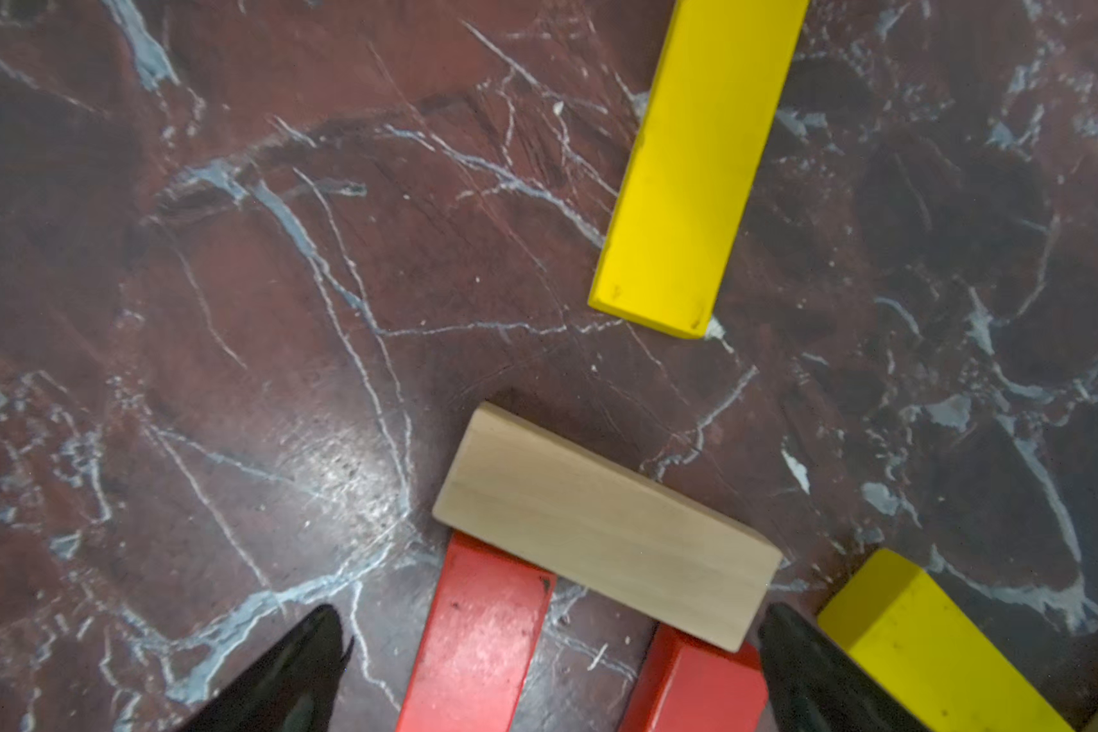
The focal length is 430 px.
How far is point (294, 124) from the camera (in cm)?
11.5
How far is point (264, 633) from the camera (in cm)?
12.6
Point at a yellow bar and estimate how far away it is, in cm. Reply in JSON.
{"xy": [728, 49], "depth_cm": 10.4}
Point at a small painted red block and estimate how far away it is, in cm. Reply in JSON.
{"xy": [493, 592], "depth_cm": 11.4}
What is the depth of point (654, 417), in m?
0.125
